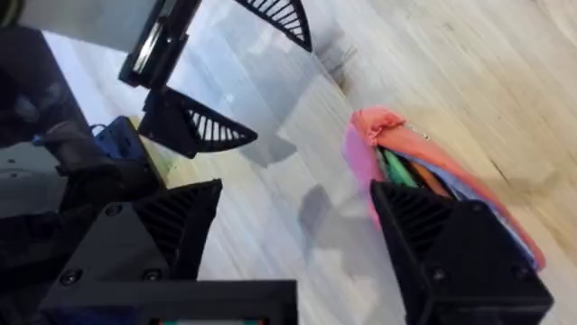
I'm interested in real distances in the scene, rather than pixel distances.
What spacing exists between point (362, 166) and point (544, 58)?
235 mm

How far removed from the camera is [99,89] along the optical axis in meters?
0.54

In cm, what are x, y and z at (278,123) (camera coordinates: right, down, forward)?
(-1.3, -5.4, 44.9)

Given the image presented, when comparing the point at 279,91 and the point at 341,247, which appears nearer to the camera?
the point at 341,247

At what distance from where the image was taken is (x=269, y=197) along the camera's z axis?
1.476 feet

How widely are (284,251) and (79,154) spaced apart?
10.76 inches

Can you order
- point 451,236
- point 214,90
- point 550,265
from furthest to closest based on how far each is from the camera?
point 214,90
point 550,265
point 451,236

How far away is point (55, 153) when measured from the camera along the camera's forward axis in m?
0.36

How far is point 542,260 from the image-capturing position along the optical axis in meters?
0.29

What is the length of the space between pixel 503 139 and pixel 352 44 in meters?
0.21

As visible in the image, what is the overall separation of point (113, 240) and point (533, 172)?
0.41 m

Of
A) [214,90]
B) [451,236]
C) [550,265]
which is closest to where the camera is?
[451,236]

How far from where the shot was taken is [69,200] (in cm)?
37.1

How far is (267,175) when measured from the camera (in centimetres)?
45.1

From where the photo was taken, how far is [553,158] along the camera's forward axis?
35.4 centimetres

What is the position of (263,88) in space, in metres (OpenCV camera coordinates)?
(-0.035, -0.102, 0.458)

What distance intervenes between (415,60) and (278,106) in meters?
0.18

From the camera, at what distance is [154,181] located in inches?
19.55

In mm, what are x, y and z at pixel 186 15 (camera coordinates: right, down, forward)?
(-77, -111, 248)

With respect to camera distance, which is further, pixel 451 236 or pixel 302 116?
pixel 302 116

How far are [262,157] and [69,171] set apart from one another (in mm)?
222

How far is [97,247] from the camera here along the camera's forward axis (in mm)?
143

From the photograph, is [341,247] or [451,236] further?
[341,247]
